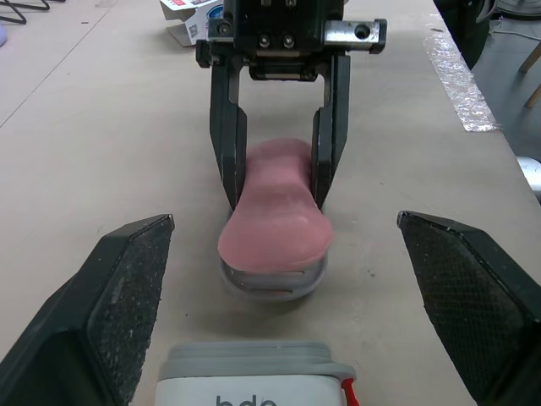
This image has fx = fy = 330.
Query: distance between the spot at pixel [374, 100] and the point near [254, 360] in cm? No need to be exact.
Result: roughly 22 centimeters
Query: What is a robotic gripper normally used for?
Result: It is used to grasp, hold and move objects.
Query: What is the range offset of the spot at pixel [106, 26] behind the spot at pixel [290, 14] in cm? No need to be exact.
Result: roughly 25 centimeters
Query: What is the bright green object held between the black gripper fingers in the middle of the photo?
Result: It's pink, not green.
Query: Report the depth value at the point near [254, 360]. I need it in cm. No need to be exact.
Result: roughly 11 centimeters
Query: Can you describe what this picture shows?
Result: A black robotic gripper holds a smooth pink object above a light-coloured table, with another gripper's dark fingers at the sides and a grey-and-white item at the bottom edge.
